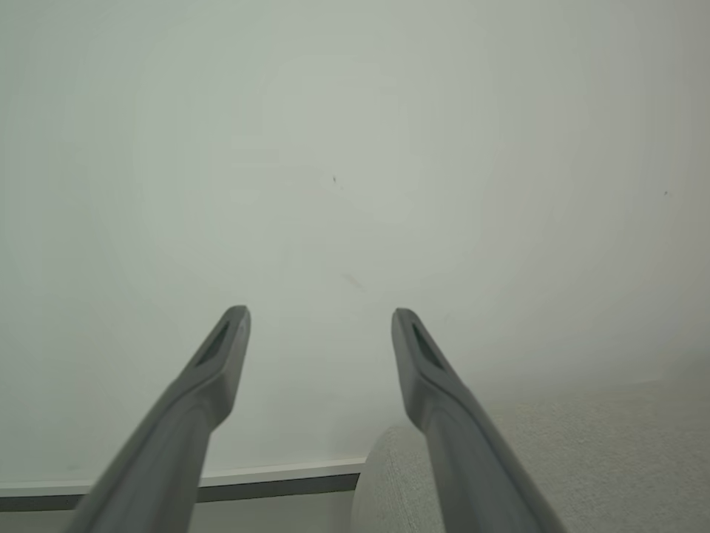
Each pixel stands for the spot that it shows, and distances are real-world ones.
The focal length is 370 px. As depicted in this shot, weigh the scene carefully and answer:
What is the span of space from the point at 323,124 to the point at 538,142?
32.5cm

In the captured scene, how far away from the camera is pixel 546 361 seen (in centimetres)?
68.8

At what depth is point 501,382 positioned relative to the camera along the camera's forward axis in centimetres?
68.8

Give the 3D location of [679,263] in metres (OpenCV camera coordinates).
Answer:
(0.561, -0.005, 0.658)

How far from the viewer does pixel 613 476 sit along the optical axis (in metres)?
0.285

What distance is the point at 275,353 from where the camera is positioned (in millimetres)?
613

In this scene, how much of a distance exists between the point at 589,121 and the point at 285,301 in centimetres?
54.3

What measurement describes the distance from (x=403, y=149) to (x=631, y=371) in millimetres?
611

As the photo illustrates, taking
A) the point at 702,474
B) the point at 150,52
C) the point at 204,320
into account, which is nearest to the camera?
the point at 702,474

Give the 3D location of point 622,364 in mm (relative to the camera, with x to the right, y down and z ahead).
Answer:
(504, 186, 703)

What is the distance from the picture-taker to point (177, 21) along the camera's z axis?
48.2 cm

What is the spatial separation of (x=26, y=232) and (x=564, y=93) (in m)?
0.835

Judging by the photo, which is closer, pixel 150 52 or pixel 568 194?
pixel 150 52

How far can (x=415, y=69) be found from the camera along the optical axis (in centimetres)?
53.7

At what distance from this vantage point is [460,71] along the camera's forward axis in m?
0.545

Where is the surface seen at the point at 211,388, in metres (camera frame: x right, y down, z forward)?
(-0.033, 0.027, 0.077)

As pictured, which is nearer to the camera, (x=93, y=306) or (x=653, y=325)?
(x=93, y=306)

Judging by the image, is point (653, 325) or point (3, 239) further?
point (653, 325)

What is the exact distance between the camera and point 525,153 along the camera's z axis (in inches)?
22.99

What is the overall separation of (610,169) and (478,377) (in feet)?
1.317

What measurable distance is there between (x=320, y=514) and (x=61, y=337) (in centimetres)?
55.9

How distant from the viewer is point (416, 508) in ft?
0.990

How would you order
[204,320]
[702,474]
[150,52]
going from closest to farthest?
1. [702,474]
2. [150,52]
3. [204,320]
